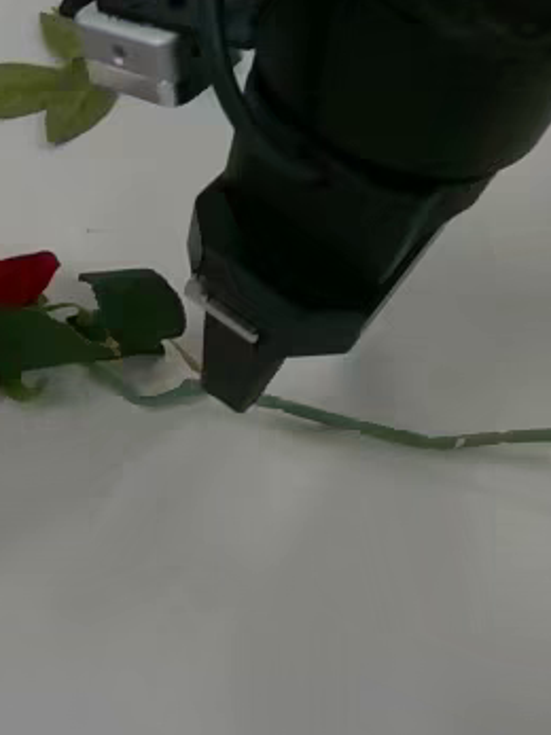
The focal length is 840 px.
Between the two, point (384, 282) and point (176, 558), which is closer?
point (384, 282)

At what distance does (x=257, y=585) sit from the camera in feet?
1.07

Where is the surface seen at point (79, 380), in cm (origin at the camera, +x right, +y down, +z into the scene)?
(-8.5, 0.6, 36.8)

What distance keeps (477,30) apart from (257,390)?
156mm

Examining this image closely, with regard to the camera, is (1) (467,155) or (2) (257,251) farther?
(2) (257,251)

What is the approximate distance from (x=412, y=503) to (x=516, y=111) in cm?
19.4

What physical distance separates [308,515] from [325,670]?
61mm

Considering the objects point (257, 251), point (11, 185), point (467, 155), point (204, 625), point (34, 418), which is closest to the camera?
point (467, 155)

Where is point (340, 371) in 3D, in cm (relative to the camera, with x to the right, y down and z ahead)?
(2.9, 0.2, 37.6)

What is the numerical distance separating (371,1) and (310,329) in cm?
10.2

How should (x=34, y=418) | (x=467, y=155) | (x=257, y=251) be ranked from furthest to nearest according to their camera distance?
(x=34, y=418)
(x=257, y=251)
(x=467, y=155)

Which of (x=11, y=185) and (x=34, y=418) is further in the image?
(x=11, y=185)

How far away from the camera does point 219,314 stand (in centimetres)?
26.6

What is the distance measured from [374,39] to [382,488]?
0.21 metres

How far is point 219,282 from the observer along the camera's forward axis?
0.837 feet

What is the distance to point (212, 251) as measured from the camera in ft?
0.81

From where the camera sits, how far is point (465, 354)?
1.258ft

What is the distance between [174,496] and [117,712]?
8.4 cm

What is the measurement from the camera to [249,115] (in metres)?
0.22

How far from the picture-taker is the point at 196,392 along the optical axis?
0.36m

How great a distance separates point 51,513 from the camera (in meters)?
0.34

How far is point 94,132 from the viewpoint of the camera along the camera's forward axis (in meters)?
0.45

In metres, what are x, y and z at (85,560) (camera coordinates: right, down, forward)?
(-0.074, 0.075, 0.329)
